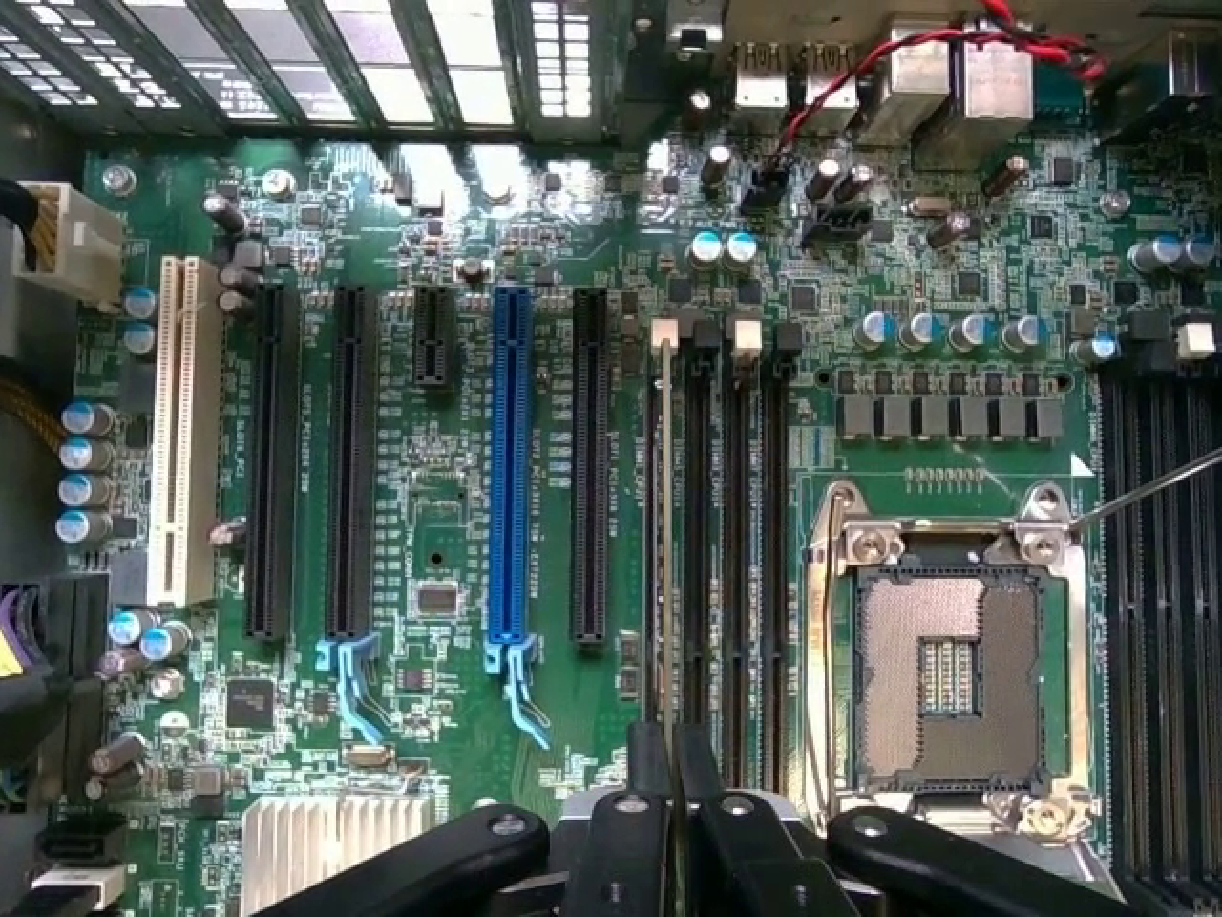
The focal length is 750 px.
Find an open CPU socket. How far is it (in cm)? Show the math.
Location: (944, 669)
Edge pixels: (803, 679), (1088, 682)
Span in pixels = √((1088 - 803)² + (682 - 679)²) = 285 px
Physical span ≈ 7.8 cm
Depth = focal length × physical span / span in pixels = 750 × 7.8 / 285 = 20.5 cm
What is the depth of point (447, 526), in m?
0.198
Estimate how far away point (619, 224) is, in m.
0.204
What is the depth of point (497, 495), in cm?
19.2
